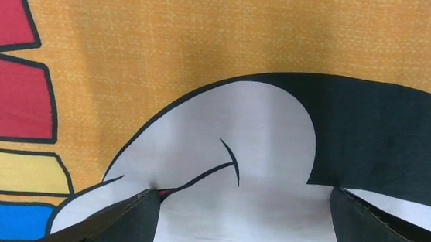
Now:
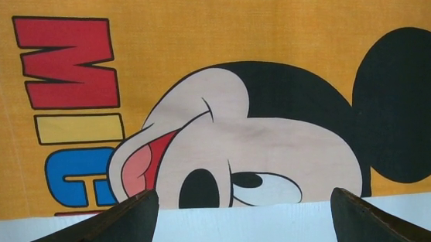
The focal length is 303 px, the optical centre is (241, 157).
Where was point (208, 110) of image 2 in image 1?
[231, 162]
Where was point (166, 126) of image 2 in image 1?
[149, 181]
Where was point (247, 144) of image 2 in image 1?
[300, 228]
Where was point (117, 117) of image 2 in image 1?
[53, 159]
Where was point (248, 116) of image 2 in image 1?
[310, 181]
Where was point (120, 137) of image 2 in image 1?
[65, 190]
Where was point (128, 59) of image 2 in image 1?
[70, 49]
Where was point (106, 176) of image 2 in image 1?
out of view
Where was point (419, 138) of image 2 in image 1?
out of view
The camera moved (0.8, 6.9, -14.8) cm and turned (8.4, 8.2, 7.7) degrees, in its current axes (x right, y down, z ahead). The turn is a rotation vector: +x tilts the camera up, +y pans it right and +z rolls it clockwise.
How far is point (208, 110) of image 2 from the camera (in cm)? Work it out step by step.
Match in image 1: (231, 162)
Lens distortion: small
Without the rotation = (231, 162) rotated by (-8.4, -8.2, -7.7) degrees = (191, 212)
Parallax in y = 212 - 110 = 102 px
Pixels from centre = 212 - 157 = 55 px
Depth = (focal length * move down - pixels from centre * move ahead) / parallax = (303 * 6.9 - 55 * (-14.8)) / 102 = (2090.7 - (-814)) / 102 = 2904.7 / 102 = 28.5 cm
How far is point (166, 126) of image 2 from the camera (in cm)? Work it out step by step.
Match in image 1: (149, 181)
Lens distortion: small
Without the rotation = (149, 181) rotated by (-8.4, -8.2, -7.7) degrees = (104, 246)
Parallax in y = 246 - 126 = 120 px
Pixels from centre = 246 - 157 = 89 px
Depth = (focal length * move down - pixels from centre * move ahead) / parallax = (303 * 6.9 - 89 * (-14.8)) / 120 = (2090.7 - (-1317.2)) / 120 = 3407.9 / 120 = 28.4 cm
